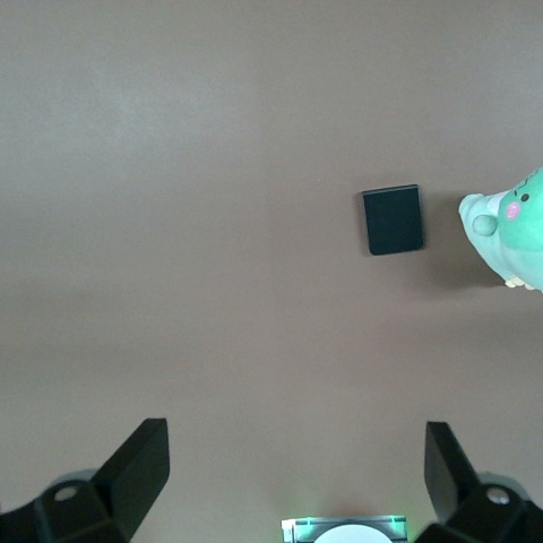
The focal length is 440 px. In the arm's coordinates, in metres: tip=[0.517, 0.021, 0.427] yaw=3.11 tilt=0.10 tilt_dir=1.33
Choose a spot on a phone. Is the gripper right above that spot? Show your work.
Phone: pixel (393, 220)
Spot straight below the gripper: (324, 250)
Error right in the picture ≈ 0.089 m
Error up in the picture ≈ 0.041 m
Picture right, in the arm's axes = (cos(yaw), sin(yaw)) = (cos(3.11), sin(3.11)) = (-1.000, 0.032)
Picture up, in the arm's axes = (-sin(yaw), cos(yaw)) = (-0.032, -1.000)
Move = error right * picture right + error up * picture up = 0.089 * (-1.000, 0.032) + 0.041 * (-0.032, -1.000) = (-0.090, -0.038) m
Target = tip + move = (0.517, 0.021) + (-0.090, -0.038) = (0.427, -0.017) m
Length of the move = sqrt((-0.090)^2 + (-0.038)^2) = 0.098 m
Lined up (within 0.02 m)? 0.098 >= 0.02, so no
